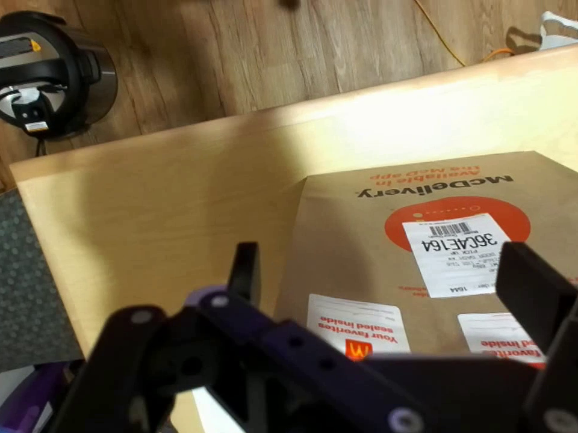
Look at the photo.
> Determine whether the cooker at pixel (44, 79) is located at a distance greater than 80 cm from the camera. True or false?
True
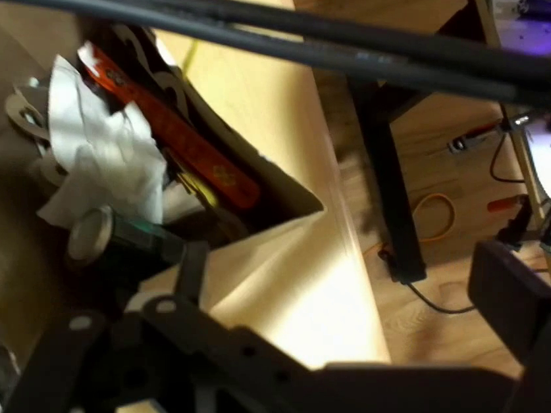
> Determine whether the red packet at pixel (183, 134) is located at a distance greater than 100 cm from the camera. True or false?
False
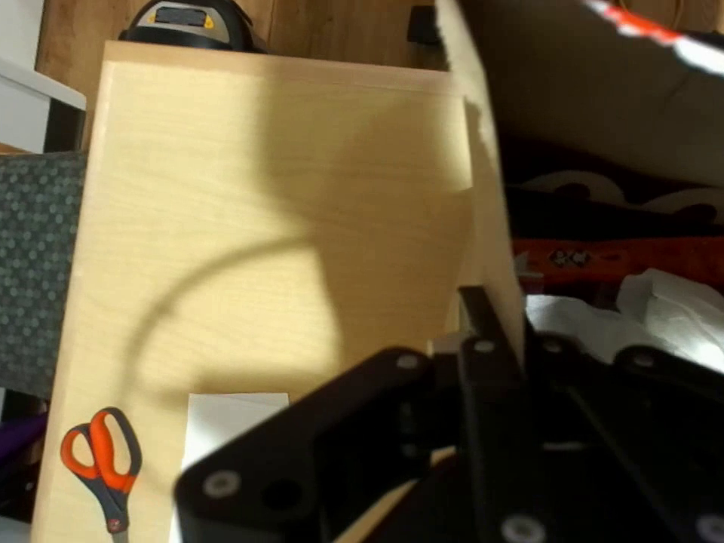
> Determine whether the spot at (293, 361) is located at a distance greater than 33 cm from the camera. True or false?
True
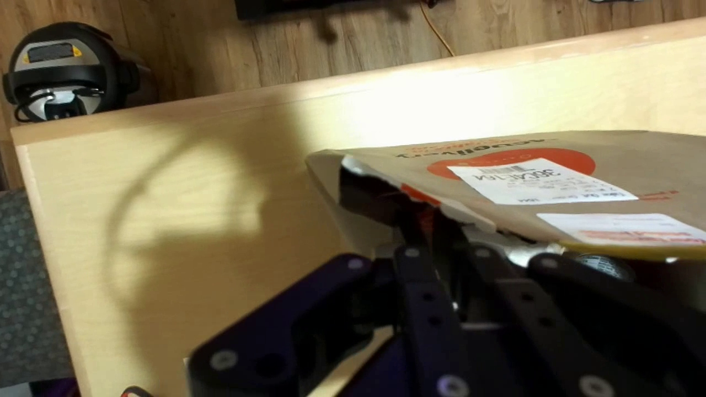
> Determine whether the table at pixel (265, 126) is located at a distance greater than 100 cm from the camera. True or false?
False
